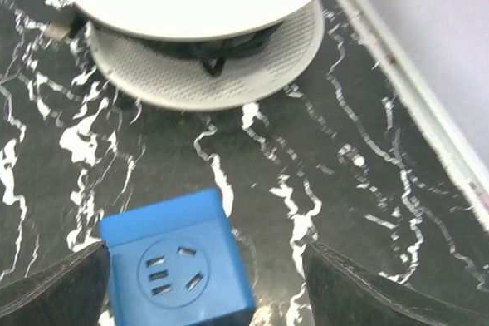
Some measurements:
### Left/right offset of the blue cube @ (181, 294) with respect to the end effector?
left 1.0 centimetres

